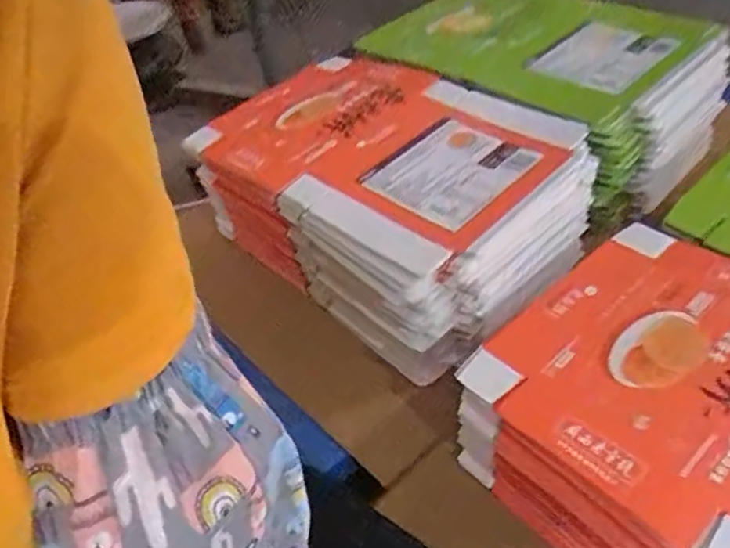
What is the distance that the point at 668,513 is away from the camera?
43.8 cm

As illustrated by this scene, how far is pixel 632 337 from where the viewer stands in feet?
1.80

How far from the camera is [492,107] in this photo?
79.1 centimetres

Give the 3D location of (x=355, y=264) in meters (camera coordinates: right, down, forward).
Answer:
(-0.009, -0.009, 0.647)

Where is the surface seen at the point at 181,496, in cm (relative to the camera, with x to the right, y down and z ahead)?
(-6.7, 8.2, 22.6)

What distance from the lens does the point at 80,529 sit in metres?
0.21

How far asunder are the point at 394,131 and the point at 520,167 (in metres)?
0.18

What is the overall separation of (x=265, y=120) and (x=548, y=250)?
452 mm

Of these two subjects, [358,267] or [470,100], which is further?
[470,100]

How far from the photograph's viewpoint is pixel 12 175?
0.539ft

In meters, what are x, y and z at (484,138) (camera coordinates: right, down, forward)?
(0.140, -0.159, 0.720)

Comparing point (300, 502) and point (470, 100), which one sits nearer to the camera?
point (300, 502)

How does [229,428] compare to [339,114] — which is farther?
[339,114]

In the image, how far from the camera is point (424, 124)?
2.638ft

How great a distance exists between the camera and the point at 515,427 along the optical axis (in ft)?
1.69

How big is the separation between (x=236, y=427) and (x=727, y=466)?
39.6cm

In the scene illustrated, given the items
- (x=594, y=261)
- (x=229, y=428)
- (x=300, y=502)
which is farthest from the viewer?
(x=594, y=261)

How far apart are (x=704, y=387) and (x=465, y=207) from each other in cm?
27.5

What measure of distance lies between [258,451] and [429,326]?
41.1 centimetres

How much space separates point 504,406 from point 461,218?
20.4cm

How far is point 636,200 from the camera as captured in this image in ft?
2.63

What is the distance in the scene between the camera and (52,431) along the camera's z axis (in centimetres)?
20.8

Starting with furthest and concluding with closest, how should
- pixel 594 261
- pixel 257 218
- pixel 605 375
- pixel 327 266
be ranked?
pixel 257 218 > pixel 327 266 > pixel 594 261 > pixel 605 375
